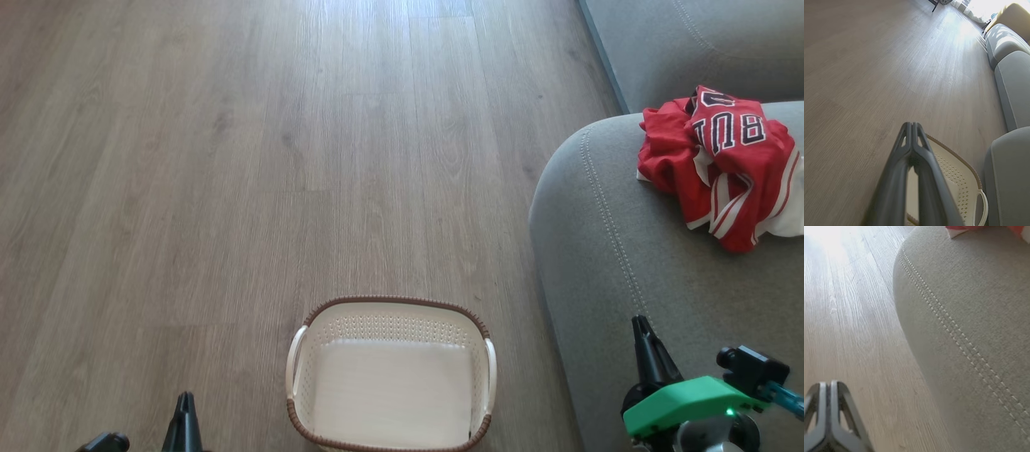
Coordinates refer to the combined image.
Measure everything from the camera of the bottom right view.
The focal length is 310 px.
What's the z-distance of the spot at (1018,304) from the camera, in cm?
26.9
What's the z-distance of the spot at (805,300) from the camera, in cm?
120.6
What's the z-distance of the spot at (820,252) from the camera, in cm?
152.1
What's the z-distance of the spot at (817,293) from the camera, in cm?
120.4
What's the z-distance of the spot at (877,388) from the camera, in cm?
74.2
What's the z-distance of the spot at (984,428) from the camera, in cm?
26.0
